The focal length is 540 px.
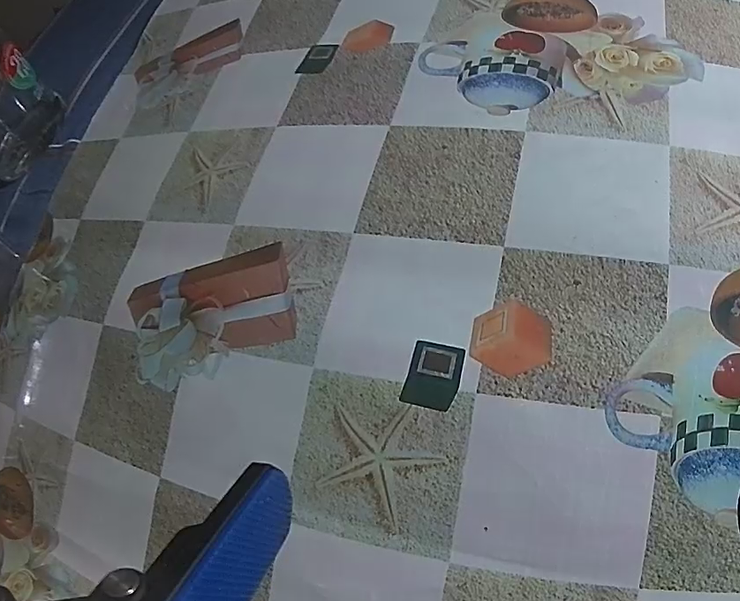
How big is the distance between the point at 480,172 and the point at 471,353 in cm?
8.4

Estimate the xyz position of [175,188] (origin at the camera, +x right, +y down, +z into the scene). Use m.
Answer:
(-0.114, -0.062, 0.293)

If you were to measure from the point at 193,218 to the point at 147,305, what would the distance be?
0.051 m

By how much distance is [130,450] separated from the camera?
0.775 feet

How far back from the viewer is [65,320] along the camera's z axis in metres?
0.285

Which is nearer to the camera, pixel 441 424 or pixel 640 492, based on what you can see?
pixel 640 492

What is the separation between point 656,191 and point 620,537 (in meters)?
0.142

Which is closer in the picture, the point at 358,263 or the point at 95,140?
the point at 358,263

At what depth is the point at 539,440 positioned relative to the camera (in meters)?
0.179

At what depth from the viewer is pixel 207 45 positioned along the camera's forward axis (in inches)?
13.64

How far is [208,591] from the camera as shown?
80mm

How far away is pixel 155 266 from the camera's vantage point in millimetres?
273

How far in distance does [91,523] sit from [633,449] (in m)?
0.248

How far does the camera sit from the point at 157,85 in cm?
34.7

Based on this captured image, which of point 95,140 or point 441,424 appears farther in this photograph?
point 95,140

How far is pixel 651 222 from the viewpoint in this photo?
0.198 meters

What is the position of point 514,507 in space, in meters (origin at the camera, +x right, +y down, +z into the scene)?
(0.047, 0.072, 0.173)

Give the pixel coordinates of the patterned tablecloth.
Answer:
(411, 181)
